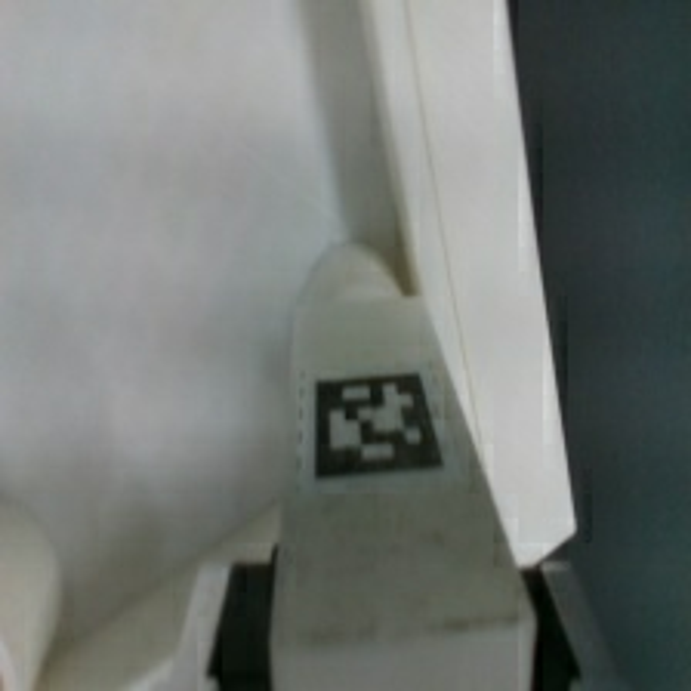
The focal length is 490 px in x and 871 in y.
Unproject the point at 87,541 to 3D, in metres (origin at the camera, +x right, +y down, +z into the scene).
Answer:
(-0.080, 0.034, 0.148)

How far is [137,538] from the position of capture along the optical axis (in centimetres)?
14.9

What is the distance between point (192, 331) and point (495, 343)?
0.273ft

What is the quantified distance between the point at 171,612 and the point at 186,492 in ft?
0.065

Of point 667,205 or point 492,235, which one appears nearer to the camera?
point 492,235

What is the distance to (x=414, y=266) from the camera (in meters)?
0.117

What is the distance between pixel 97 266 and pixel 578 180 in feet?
0.449

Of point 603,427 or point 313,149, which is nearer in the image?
point 313,149

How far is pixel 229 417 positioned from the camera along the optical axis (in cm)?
14.5

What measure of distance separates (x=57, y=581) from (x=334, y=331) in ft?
0.353

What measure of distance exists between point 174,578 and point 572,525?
0.383ft

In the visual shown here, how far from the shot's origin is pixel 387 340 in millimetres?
96

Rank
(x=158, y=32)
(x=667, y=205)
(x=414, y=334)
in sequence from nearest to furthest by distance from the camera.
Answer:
(x=414, y=334), (x=158, y=32), (x=667, y=205)

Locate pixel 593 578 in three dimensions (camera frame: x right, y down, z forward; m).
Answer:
(0.083, 0.046, 0.168)

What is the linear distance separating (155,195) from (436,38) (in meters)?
0.077

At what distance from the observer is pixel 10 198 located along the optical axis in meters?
0.129

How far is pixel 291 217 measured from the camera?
0.446 feet

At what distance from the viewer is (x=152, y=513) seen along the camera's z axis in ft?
0.487

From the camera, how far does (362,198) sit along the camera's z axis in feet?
0.447

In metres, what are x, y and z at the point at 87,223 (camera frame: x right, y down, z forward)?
(-0.071, -0.018, 0.132)

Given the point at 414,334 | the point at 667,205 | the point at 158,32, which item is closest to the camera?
the point at 414,334

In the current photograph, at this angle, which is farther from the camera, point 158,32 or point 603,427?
point 603,427

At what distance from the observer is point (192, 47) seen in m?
0.126
